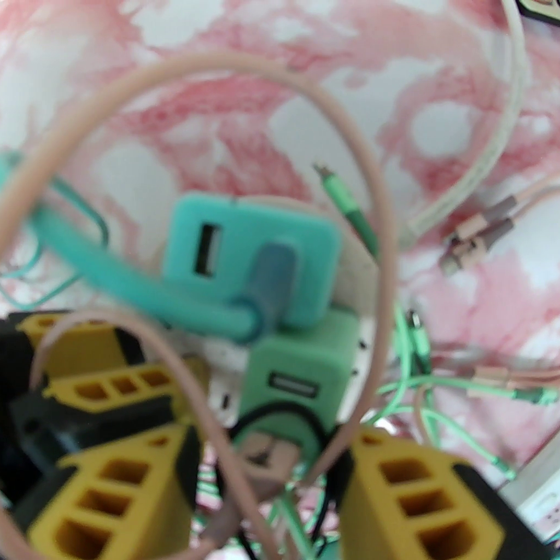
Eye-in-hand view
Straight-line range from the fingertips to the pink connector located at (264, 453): 1.7 cm.
